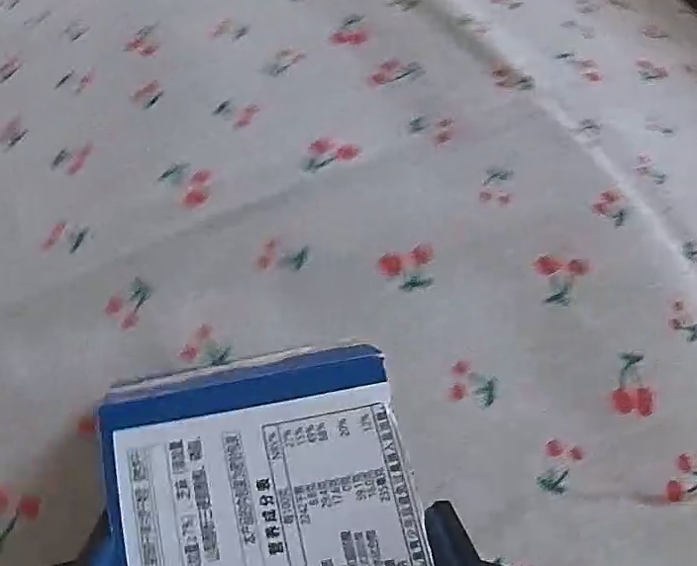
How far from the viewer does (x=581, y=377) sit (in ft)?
0.475

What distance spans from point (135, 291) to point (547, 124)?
13.7cm

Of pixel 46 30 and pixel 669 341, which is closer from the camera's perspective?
pixel 669 341

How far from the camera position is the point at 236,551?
0.095m

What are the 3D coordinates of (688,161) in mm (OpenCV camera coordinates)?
(123, -47, 194)

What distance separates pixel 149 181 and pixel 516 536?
0.441ft

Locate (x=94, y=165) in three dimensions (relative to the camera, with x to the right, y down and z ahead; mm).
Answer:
(-75, -37, 170)

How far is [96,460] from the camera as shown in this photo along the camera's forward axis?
12.3cm

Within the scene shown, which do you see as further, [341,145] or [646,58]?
[646,58]

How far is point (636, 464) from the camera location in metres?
0.134

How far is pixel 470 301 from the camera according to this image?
153mm

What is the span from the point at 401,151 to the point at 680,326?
0.095 metres

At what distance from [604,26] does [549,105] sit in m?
0.083

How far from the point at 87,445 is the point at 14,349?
3.4 cm

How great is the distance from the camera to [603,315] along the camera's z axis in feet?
0.506

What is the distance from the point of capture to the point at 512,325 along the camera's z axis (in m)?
0.151

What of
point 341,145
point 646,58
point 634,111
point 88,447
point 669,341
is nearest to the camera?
point 88,447

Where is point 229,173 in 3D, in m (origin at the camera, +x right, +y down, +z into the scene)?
(-0.033, -0.032, 0.171)

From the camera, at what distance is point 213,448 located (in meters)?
0.105

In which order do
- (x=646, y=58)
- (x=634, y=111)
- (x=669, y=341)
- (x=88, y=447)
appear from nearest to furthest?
1. (x=88, y=447)
2. (x=669, y=341)
3. (x=634, y=111)
4. (x=646, y=58)

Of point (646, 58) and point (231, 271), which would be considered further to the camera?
point (646, 58)

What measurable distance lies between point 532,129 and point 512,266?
0.055m

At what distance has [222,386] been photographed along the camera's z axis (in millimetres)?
111
